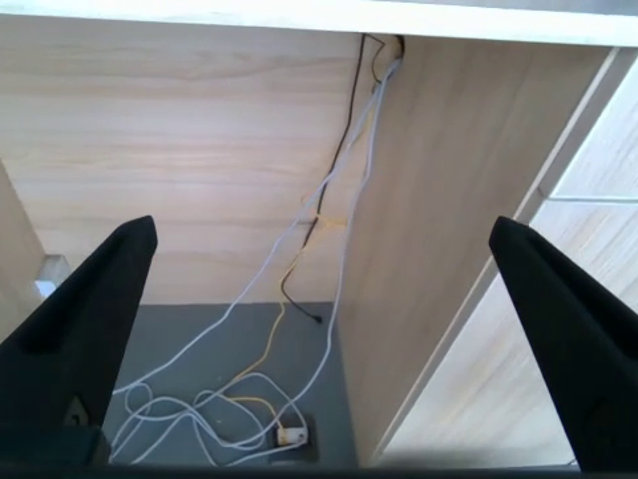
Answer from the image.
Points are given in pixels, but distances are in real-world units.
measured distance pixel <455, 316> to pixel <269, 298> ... 27.8 inches.
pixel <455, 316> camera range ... 21.2 inches.
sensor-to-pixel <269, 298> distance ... 46.2 inches.
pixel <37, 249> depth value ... 36.0 inches.
